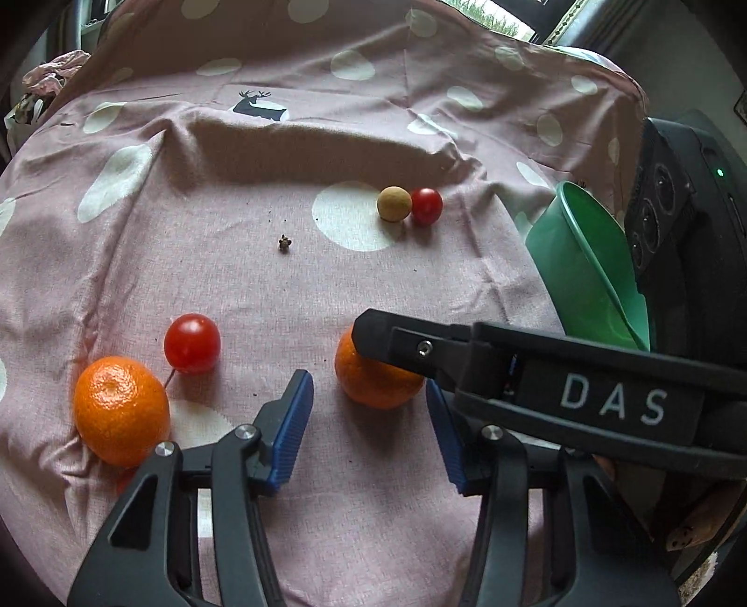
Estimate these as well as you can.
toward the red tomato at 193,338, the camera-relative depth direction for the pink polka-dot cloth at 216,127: closer
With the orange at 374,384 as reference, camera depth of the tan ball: farther.
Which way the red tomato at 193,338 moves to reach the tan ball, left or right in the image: right.
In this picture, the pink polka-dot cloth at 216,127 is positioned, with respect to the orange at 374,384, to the left.
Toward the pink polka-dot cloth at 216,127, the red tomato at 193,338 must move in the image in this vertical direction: up.
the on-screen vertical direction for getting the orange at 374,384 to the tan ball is up
